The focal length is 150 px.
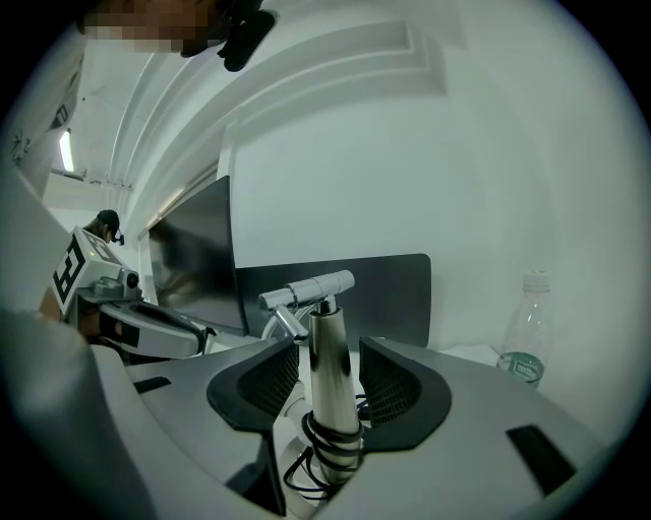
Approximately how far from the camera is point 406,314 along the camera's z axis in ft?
1.023

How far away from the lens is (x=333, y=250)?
1.344 ft

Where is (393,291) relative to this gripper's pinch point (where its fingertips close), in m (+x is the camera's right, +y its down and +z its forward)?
(0.151, 0.020, 0.211)

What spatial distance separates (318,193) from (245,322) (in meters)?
0.381

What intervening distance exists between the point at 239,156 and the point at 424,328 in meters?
0.872

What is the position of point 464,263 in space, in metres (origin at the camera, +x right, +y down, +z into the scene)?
(0.336, 0.012, 0.303)

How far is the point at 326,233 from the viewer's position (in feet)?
1.363

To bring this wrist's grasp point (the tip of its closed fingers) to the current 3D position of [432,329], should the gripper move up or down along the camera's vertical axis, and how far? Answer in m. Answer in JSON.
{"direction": "down", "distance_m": 0.128}

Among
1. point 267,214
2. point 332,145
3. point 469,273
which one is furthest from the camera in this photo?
point 267,214

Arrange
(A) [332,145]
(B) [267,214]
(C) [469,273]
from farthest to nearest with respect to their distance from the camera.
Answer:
(B) [267,214], (A) [332,145], (C) [469,273]

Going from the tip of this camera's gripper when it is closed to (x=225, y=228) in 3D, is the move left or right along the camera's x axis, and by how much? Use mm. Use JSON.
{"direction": "left", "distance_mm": 202}

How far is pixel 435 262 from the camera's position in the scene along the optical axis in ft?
1.075

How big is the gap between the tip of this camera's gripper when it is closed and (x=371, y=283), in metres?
0.245

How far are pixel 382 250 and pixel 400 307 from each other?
5.59 inches

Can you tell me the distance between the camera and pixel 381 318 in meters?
0.328

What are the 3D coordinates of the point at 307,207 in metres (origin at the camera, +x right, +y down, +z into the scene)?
(-0.056, -0.148, 0.432)

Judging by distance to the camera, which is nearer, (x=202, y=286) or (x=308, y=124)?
(x=202, y=286)

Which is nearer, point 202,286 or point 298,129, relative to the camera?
point 202,286

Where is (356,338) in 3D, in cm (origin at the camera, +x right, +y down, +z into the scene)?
(7.2, 19.8, 35.1)

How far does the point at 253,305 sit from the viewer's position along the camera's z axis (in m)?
0.422

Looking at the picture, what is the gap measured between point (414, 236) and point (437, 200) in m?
0.112

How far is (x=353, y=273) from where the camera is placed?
0.336 metres

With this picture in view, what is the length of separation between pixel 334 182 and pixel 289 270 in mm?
272

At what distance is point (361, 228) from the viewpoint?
385 mm

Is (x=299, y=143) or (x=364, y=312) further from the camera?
(x=299, y=143)

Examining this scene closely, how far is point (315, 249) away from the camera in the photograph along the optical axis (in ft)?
1.395

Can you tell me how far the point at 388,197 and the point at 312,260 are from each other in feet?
0.859
